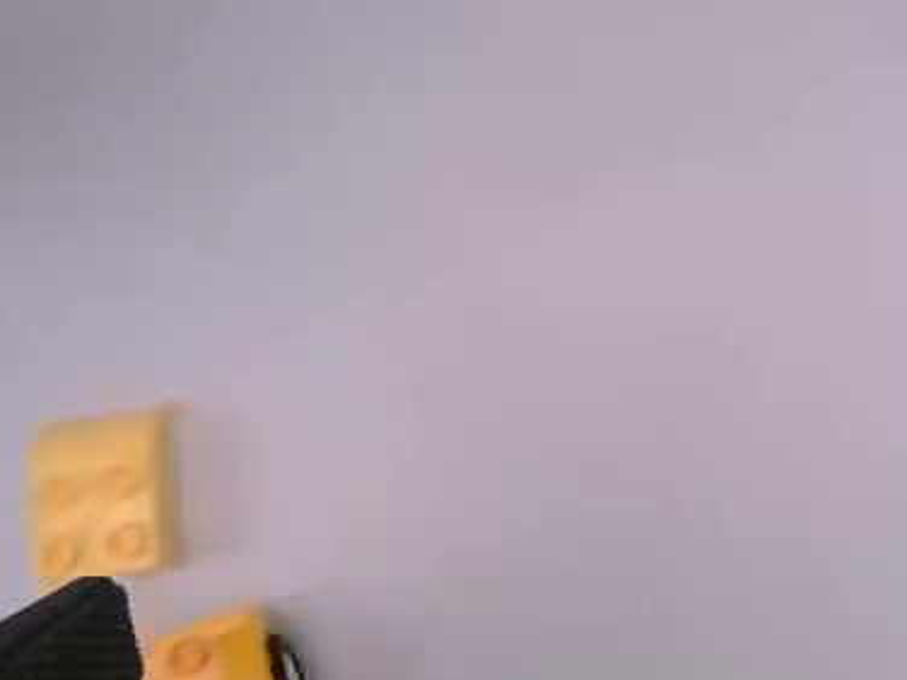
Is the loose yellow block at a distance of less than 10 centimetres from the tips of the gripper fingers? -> Nope
